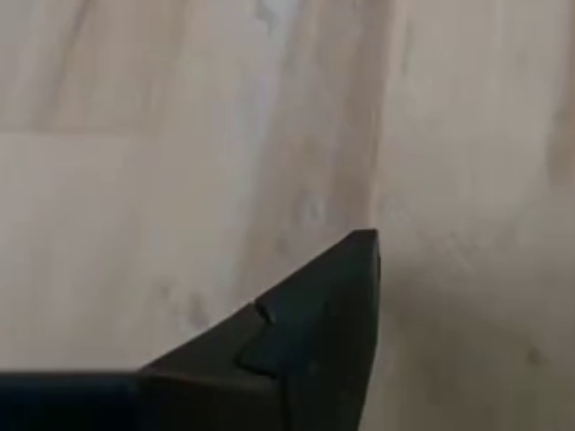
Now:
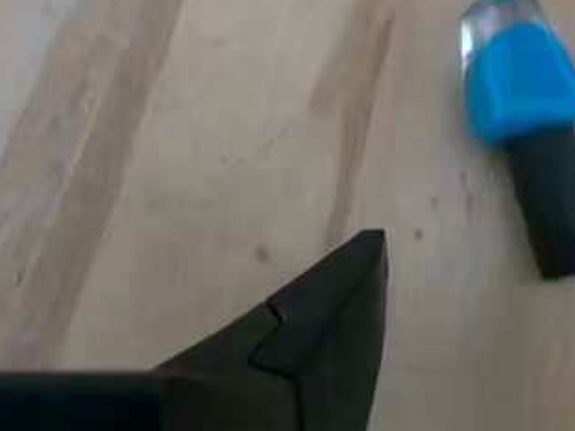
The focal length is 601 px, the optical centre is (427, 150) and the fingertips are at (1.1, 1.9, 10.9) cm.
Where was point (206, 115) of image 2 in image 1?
[435, 204]
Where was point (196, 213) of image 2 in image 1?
[449, 318]
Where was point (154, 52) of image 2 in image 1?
[366, 144]
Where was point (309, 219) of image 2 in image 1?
out of view
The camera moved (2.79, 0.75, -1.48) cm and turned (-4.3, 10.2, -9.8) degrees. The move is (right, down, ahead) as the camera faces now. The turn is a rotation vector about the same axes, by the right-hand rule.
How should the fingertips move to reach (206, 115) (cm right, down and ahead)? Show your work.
Match in image 1: (435, 204)
Lens distortion: small
With the camera's turn undone = (435, 204) rotated by (4.3, -10.2, 9.8) degrees = (322, 151)
Parallax in x = 322 − 206 = 116 px
Pixels from centre = 322 − 427 = -105 px
Depth = (focal length × move right − pixels from centre × move ahead) ÷ parallax = (601 × 2.79 − (-105) × (-1.48)) ÷ 116 = (1676.79 − 155.4) ÷ 116 = 1521.39 ÷ 116 = 13.1 cm
Right of the camera = (x − centre x) × depth ÷ focal length = (206 − 427) × 13.1 ÷ 601 = -4.8 cm
Down from the camera = (y − centre y) × depth ÷ focal length = (115 − 150) × 13.1 ÷ 601 = -0.8 cm
Offset = (right, down, depth) − fingertips = (-4.8, -0.8, 13.1) − (1.1, 1.9, 10.9) = (-5.9, -2.7, 2.2) cm
Between the fingers? no
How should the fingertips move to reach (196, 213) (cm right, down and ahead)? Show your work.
Match in image 1: (449, 318)
Lens distortion: small
With the camera's turn undone = (449, 318) rotated by (4.3, -10.2, 9.8) degrees = (317, 264)
Parallax in x = 317 − 196 = 121 px
Pixels from centre = 317 − 427 = -110 px
Depth = (focal length × move right − pixels from centre × move ahead) ÷ parallax = (601 × 2.79 − (-110) × (-1.48)) ÷ 121 = (1676.79 − 162.8) ÷ 121 = 1513.99 ÷ 121 = 12.5 cm
Right of the camera = (x − centre x) × depth ÷ focal length = (196 − 427) × 12.5 ÷ 601 = -4.8 cm
Down from the camera = (y − centre y) × depth ÷ focal length = (213 − 150) × 12.5 ÷ 601 = 1.3 cm
Offset = (right, down, depth) − fingertips = (-4.8, 1.3, 12.5) − (1.1, 1.9, 10.9) = (-5.9, -0.6, 1.6) cm
Between the fingers? no
